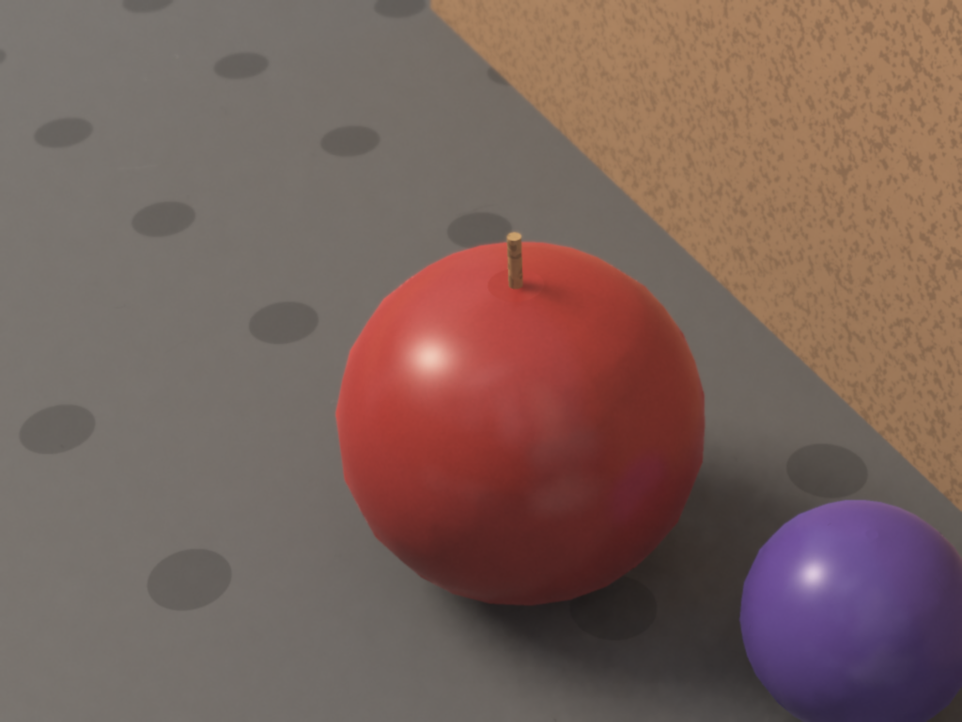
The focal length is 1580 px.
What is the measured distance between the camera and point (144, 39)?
1.609 ft

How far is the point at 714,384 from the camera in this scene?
1.145 ft

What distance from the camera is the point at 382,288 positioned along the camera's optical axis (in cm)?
38.3

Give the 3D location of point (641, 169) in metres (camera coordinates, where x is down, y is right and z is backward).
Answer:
(-0.048, 0.041, -0.398)

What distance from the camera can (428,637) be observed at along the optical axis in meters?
0.295

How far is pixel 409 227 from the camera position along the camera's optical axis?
403 millimetres

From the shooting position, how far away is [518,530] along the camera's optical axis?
264mm

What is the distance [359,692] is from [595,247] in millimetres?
147

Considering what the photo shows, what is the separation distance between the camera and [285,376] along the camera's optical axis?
0.358 m

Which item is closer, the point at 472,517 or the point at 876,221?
the point at 472,517

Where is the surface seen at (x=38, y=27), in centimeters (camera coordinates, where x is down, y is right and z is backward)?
(-10.6, -14.0, -50.0)

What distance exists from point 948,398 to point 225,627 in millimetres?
146

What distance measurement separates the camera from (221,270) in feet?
1.284

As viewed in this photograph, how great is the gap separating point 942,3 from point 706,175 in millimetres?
101

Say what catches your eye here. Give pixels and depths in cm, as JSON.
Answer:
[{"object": "ball", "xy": [856, 615], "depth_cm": 24.9}]

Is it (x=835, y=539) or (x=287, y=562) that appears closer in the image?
(x=835, y=539)

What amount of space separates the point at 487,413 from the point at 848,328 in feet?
0.347

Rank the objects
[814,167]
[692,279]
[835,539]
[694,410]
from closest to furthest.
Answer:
[835,539] < [694,410] < [814,167] < [692,279]
